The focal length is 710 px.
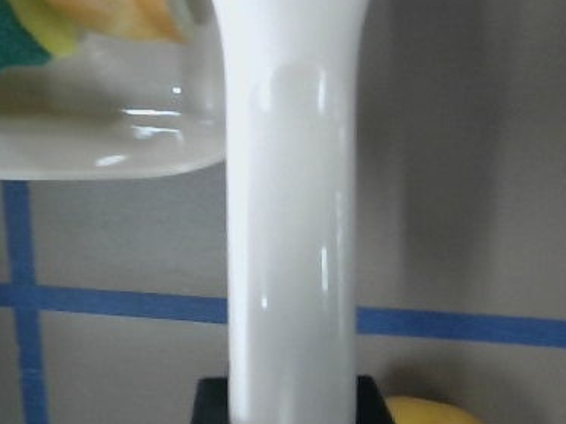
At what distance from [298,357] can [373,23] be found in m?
0.118

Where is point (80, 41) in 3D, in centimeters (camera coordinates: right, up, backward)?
(-6.2, 5.2, -21.2)

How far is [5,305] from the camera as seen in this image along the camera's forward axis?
255 mm

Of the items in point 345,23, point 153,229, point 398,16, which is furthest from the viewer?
point 153,229

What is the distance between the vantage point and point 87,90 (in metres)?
0.218

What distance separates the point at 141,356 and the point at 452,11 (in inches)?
6.24

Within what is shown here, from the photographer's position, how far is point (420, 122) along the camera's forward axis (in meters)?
0.222

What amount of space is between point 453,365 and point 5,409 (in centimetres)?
16.8

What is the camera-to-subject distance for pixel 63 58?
0.214 meters

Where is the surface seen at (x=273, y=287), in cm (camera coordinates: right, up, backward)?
(-0.2, -1.4, -12.9)

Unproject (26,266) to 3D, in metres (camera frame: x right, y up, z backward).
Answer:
(-0.091, -0.019, -0.249)

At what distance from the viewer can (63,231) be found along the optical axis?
24.3 cm

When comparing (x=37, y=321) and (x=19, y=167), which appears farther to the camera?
(x=37, y=321)

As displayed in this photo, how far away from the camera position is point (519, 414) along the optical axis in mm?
256

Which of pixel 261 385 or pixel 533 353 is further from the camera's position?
pixel 533 353

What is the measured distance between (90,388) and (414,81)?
6.33 inches

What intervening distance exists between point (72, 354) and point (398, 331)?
0.118 meters

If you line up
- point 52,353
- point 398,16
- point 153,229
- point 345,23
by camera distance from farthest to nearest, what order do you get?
point 52,353, point 153,229, point 398,16, point 345,23

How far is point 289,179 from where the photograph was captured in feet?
0.414

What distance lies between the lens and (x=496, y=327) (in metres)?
0.245

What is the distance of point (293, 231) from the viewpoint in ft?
0.419

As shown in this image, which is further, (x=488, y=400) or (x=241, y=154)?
(x=488, y=400)
